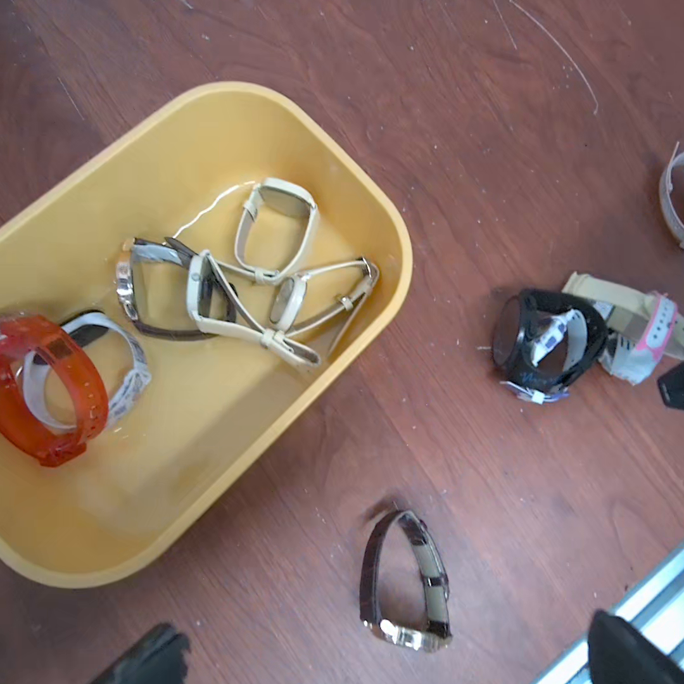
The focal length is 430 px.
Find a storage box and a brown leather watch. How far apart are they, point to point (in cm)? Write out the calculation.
Storage box: at (201, 435), depth ≈ 26.4 cm
Brown leather watch: at (432, 571), depth ≈ 25.1 cm
Difference across the image ≈ 16.0 cm
Depth difference = 26.4 - 25.1 = 1.3 cm
Distance = sqrt(difference across the image^2 + depth difference^2) = sqrt(16.0^2 + 1.3^2) = 16.1 cm
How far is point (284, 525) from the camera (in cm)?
26.1
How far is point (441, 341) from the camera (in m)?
0.292
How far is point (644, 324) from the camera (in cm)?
26.6
